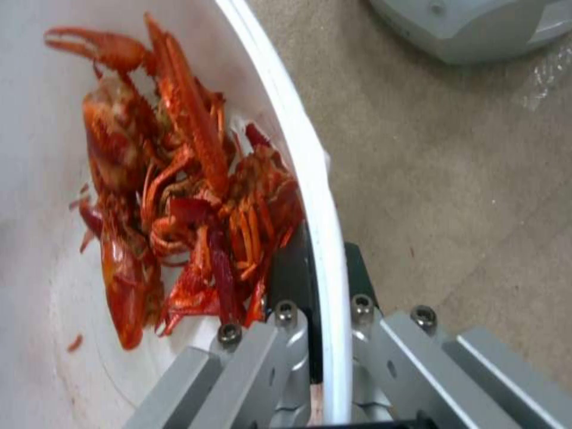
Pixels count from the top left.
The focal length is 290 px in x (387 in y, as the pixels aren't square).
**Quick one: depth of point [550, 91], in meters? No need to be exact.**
0.56

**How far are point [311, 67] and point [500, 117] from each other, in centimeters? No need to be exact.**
43

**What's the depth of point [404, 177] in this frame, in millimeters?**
656

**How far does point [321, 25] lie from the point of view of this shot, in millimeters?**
749

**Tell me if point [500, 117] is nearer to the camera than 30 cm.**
Nope

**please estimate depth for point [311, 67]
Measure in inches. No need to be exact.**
30

